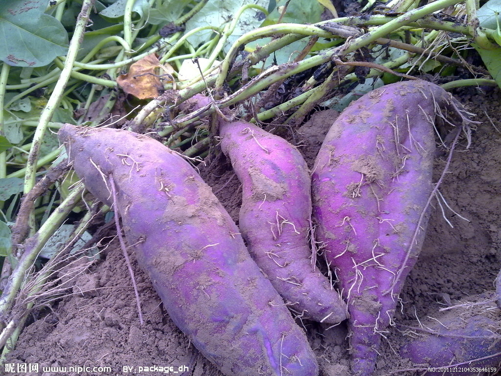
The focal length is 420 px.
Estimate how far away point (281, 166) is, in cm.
29.2
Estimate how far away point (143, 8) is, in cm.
39.6
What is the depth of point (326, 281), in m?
0.277
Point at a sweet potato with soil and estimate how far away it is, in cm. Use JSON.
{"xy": [278, 216], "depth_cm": 28.1}
